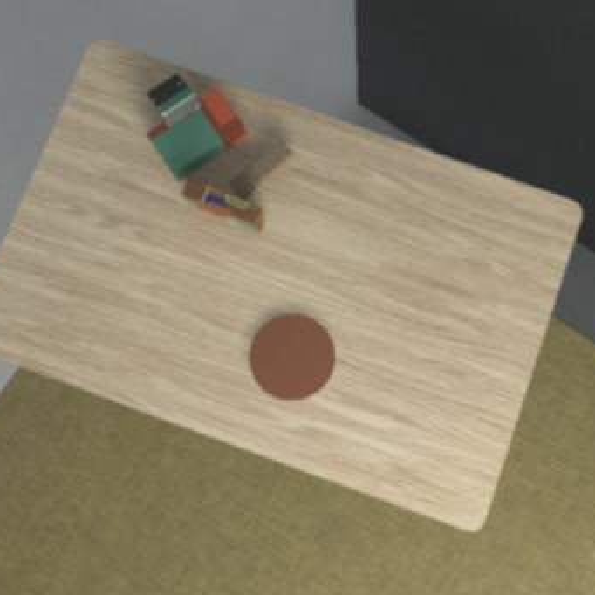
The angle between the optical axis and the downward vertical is 8°.
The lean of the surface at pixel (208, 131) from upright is 90°.
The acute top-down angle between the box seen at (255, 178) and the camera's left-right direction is 41°.
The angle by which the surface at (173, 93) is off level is 46°.
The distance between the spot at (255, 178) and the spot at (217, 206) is 70 mm.
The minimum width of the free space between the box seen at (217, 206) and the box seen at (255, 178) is 10 mm.
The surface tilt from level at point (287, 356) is 0°.
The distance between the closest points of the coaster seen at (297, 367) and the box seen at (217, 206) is 96 mm.
